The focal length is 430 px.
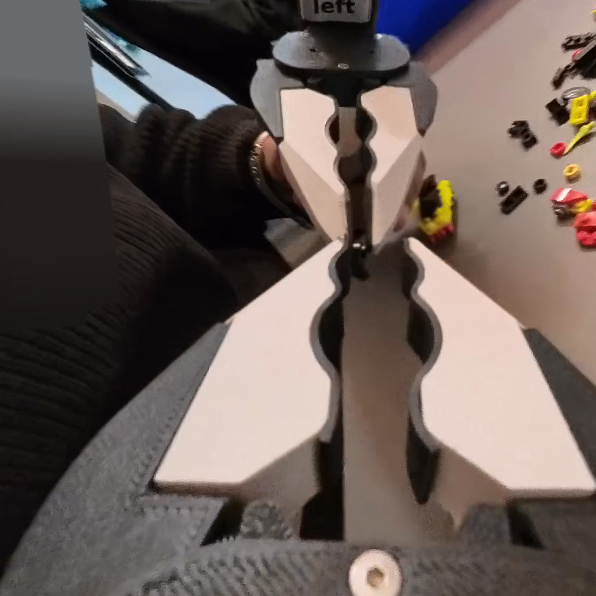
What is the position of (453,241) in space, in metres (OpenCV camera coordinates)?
(0.101, -0.037, 0.260)

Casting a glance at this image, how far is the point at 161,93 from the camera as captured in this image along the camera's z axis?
1.06 metres

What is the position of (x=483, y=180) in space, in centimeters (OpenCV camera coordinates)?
(12.4, -7.9, 26.4)

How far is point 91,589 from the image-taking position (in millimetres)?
60

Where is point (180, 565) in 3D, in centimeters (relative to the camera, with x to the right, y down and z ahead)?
(-1.3, 3.1, 5.6)

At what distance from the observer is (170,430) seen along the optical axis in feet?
0.26

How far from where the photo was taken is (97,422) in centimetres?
21.6

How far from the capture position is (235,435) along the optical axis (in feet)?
0.24

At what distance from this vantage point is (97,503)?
69 millimetres

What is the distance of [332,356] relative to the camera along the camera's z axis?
0.30 metres

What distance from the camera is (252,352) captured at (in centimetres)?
9.1

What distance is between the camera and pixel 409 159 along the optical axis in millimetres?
173
